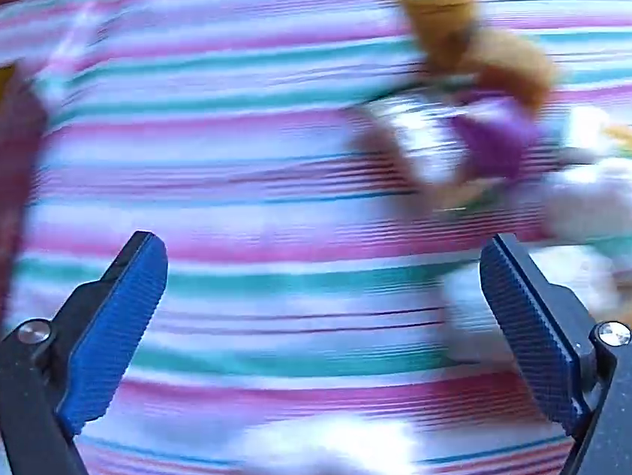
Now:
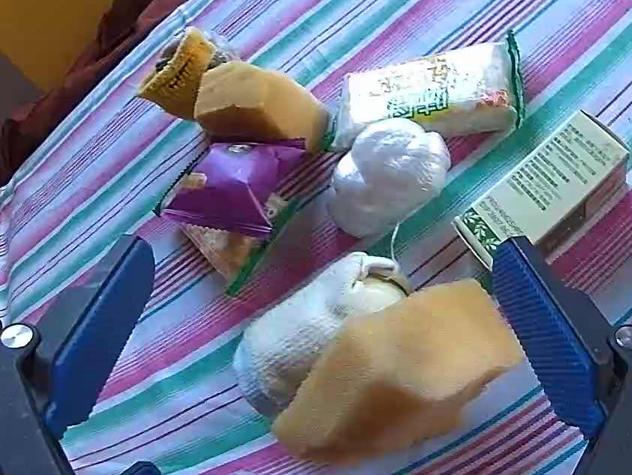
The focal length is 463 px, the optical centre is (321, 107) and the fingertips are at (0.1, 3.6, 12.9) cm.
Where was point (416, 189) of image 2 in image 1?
[625, 223]
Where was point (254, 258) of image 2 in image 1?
[476, 205]
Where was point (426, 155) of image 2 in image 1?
out of view
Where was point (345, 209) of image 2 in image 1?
[563, 207]
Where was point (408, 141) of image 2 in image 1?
out of view
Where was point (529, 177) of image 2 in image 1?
out of view
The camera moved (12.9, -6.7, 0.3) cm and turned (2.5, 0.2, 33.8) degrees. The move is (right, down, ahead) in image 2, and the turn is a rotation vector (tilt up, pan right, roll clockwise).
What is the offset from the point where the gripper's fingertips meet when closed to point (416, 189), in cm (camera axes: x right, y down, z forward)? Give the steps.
Same point in image 1: (625, 223)
Lens distortion: too large to triangulate
Estimated depth ≈ 19.1 cm
Right of the camera ≈ 4.1 cm
Down from the camera ≈ 3.5 cm
From the fingertips = (right, down, depth) − fingertips = (4.1, 3.5, 19.1) − (0.1, 3.6, 12.9) = (4.0, -0.1, 6.2) cm
Between the fingers? no
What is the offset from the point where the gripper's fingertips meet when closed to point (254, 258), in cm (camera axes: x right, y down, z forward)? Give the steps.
Same point in image 1: (476, 205)
Lens distortion: small
Corrected for the turn = (476, 205) rotated by (-2.5, -0.2, -33.8) degrees = (509, 122)
Shift in x = 509 − 254 = 255 px
Pixels from centre = 509 − 321 = 188 px
Depth = (focal length × move right − pixels from centre × move ahead) ÷ shift = (463 × 12.9 − 188 × 0.3) ÷ 255 = (5972.7 − 56.4) ÷ 255 = 5916.3 ÷ 255 = 23.2 cm
Right of the camera ≈ -3.5 cm
Down from the camera ≈ 7.9 cm
From the fingertips = (right, down, depth) − fingertips = (-3.5, 7.9, 23.2) − (0.1, 3.6, 12.9) = (-3.6, 4.3, 10.3) cm
Between the fingers? no
